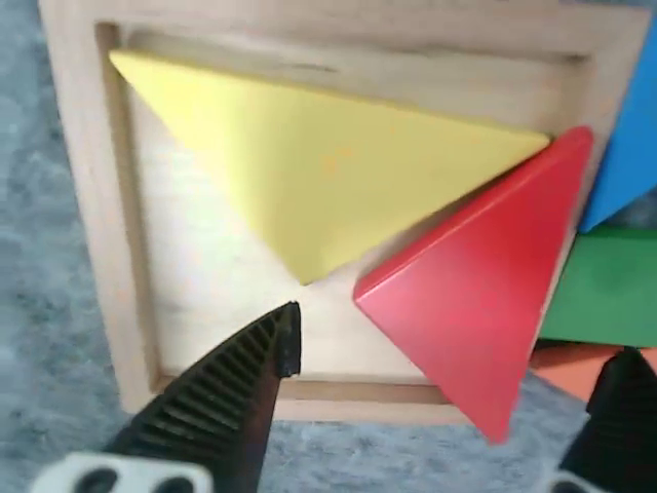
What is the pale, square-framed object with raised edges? A wooden puzzle tray
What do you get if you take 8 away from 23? Taking 8 away from 23 leaves 15.
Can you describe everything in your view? A shallow, light wooden tray sits on a mottled grey surface, with a yellow triangular piece inside it and a red triangular piece lying partly over its edge. Blue, green and orange pieces are partly visible on the right. My black gripper fingers show at the lower left and lower right.
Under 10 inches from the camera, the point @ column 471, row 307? Yep.
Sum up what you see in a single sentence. I see a wooden puzzle tray with colourful flat pieces in and around it on a grey surface, between my black gripper fingers.
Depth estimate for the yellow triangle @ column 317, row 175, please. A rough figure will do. About 5 inches.
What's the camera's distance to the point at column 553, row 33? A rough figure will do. About 4 inches.
